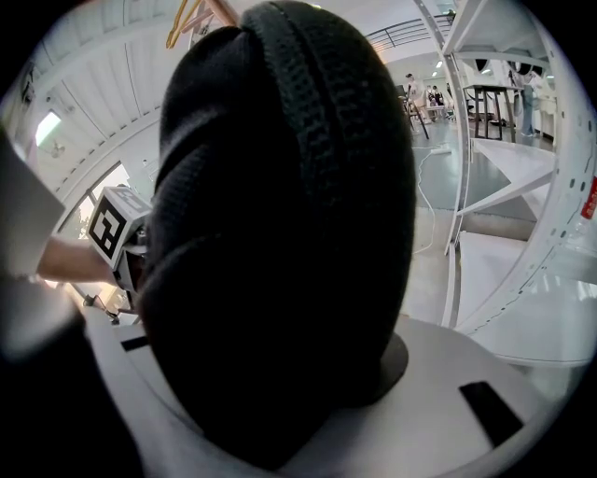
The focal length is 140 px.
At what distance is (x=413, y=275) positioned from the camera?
0.682 m

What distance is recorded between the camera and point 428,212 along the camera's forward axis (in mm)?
624

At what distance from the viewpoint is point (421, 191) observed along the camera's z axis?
2.431ft

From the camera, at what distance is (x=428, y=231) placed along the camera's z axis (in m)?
0.661
